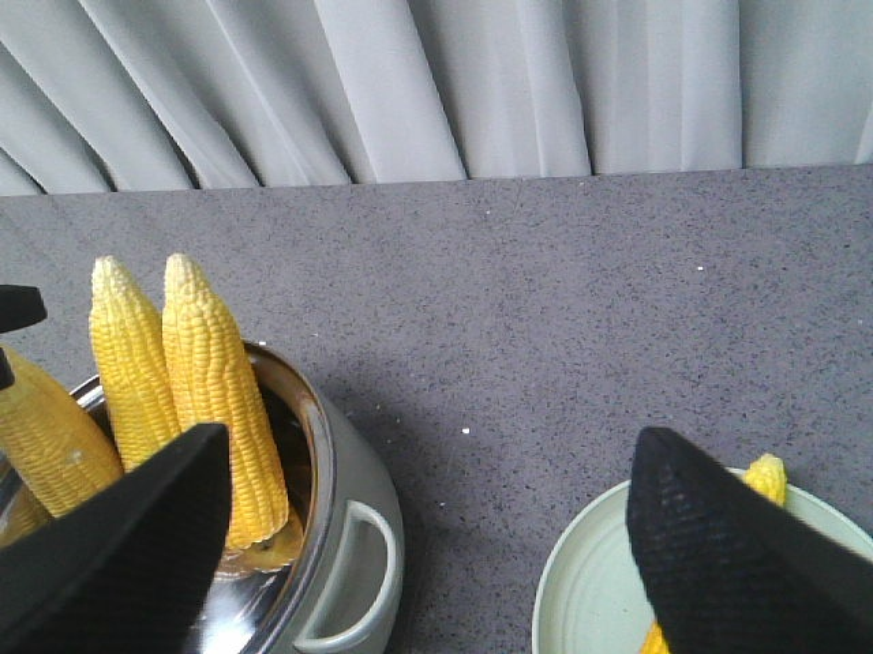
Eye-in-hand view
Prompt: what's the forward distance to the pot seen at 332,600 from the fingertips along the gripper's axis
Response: Approximately 0.155m.

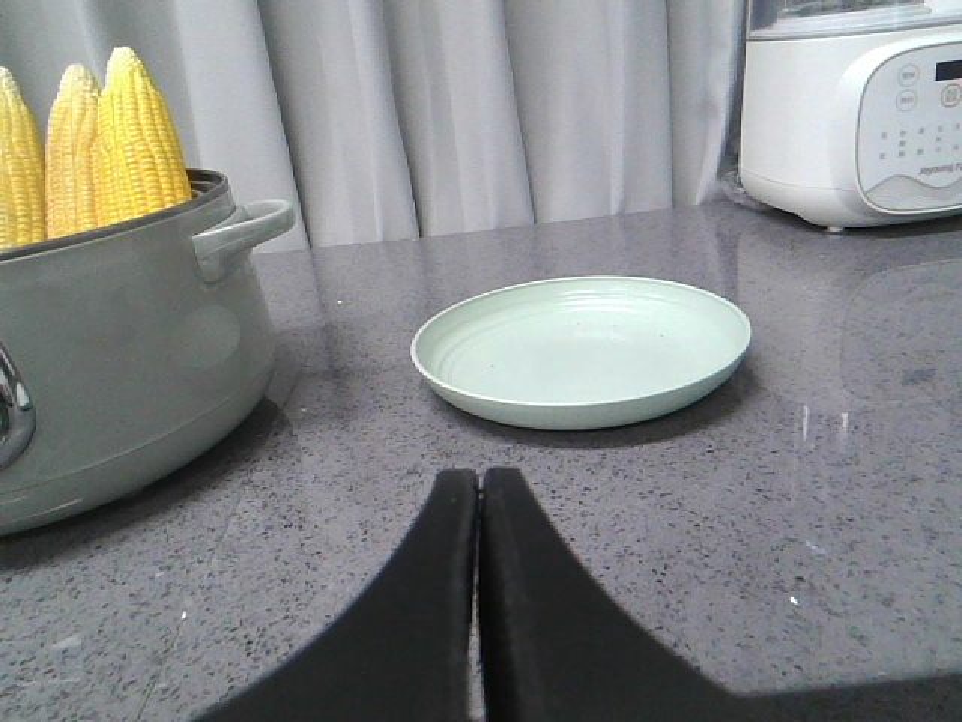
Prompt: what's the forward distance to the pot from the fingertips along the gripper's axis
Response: Approximately 0.216m.

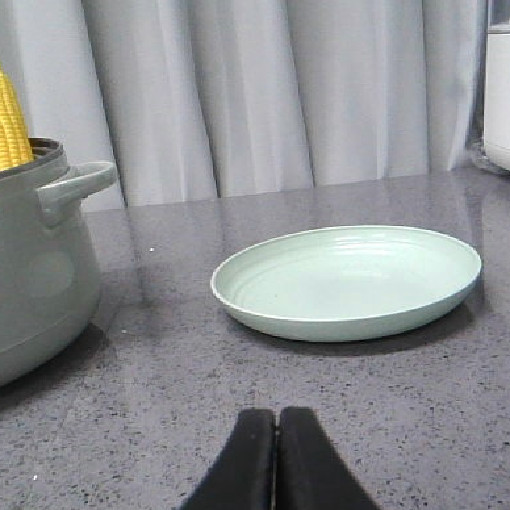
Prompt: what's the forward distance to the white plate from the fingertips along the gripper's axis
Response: Approximately 0.380m.

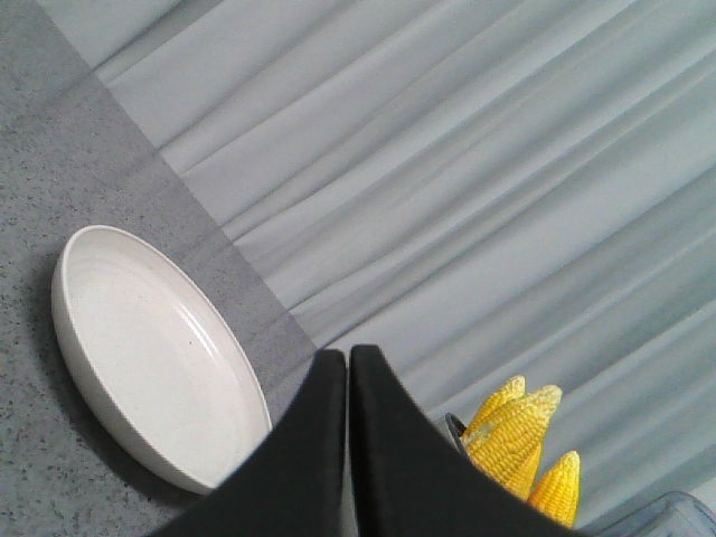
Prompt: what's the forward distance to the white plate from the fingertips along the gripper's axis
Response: Approximately 0.223m.

